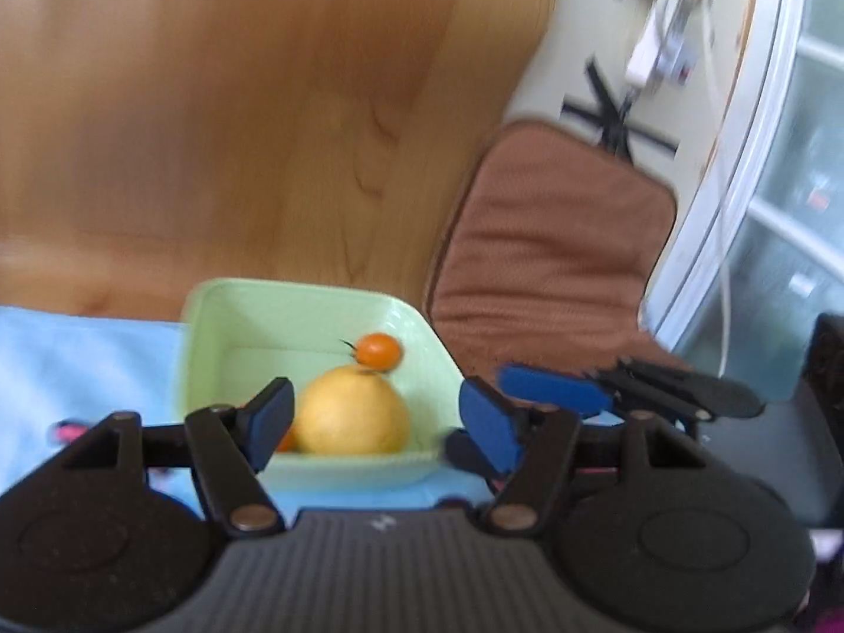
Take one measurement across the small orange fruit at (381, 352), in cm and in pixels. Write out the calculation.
True size ≈ 3.7 cm
Opposite edges: (356, 343), (401, 359)
Size in the image = √((401 − 356)² + (359 − 343)²) = 48 px
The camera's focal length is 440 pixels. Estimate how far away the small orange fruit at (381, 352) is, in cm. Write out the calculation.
Distance from the camera = focal length × true size / size in the image = 440 × 3.7 / 48 = 33.9 cm
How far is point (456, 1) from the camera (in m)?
0.287
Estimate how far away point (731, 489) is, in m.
0.052
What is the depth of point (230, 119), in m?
0.303
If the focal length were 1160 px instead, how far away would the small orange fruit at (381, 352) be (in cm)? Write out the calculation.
Distance from the camera = focal length × true size / size in the image = 1160 × 3.7 / 48 = 89.4 cm
